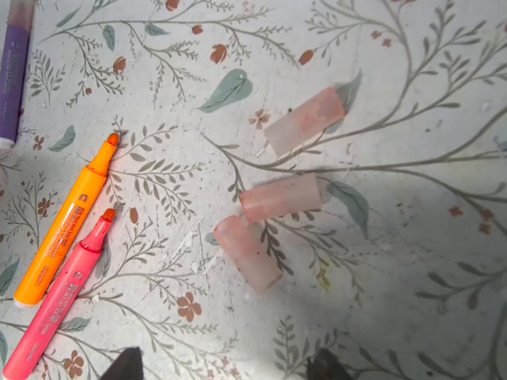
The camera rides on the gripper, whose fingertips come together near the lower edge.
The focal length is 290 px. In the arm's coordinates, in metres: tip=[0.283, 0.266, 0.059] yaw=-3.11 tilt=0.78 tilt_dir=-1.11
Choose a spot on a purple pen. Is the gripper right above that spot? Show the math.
Purple pen: pixel (20, 16)
Where the gripper would land: (269, 339)
Gap right in the picture: about -0.203 m
Gap up in the picture: about 0.223 m
Picture right, in the arm's axes = (cos(yaw), sin(yaw)) = (cos(-3.11), sin(-3.11)) = (-1.000, -0.032)
Picture up, in the arm's axes = (-sin(yaw), cos(yaw)) = (0.032, -1.000)
Move = gap right * picture right + gap up * picture up = -0.203 * (-1.000, -0.032) + 0.223 * (0.032, -1.000) = (0.210, -0.217) m
New position = tip + move = (0.283, 0.266) + (0.210, -0.217) = (0.493, 0.049) m
Length of the move = sqrt(0.210^2 + (-0.217)^2) = 0.302 m
Lined up (within 0.02 m)? 0.302 >= 0.02, so no
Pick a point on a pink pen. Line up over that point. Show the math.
Pink pen: pixel (69, 282)
Where the gripper would land: (269, 339)
Gap right in the picture: about -0.118 m
Gap up in the picture: about 0.022 m
Picture right, in the arm's axes = (cos(yaw), sin(yaw)) = (cos(-3.11), sin(-3.11)) = (-1.000, -0.032)
Picture up, in the arm's axes = (-sin(yaw), cos(yaw)) = (0.032, -1.000)
Move = gap right * picture right + gap up * picture up = -0.118 * (-1.000, -0.032) + 0.022 * (0.032, -1.000) = (0.119, -0.018) m
New position = tip + move = (0.283, 0.266) + (0.119, -0.018) = (0.402, 0.248) m
Length of the move = sqrt(0.119^2 + (-0.018)^2) = 0.120 m
Already lined up (within 0.02 m)? 0.120 >= 0.02, so no
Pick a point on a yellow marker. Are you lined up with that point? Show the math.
Yellow marker: pixel (90, 184)
Where the gripper would land: (269, 339)
Gap right in the picture: about -0.110 m
Gap up in the picture: about 0.078 m
Picture right, in the arm's axes = (cos(yaw), sin(yaw)) = (cos(-3.11), sin(-3.11)) = (-1.000, -0.032)
Picture up, in the arm's axes = (-sin(yaw), cos(yaw)) = (0.032, -1.000)
Move = gap right * picture right + gap up * picture up = -0.110 * (-1.000, -0.032) + 0.078 * (0.032, -1.000) = (0.112, -0.074) m
New position = tip + move = (0.283, 0.266) + (0.112, -0.074) = (0.395, 0.192) m
Length of the move = sqrt(0.112^2 + (-0.074)^2) = 0.134 m
Lined up (within 0.02 m)? 0.134 >= 0.02, so no
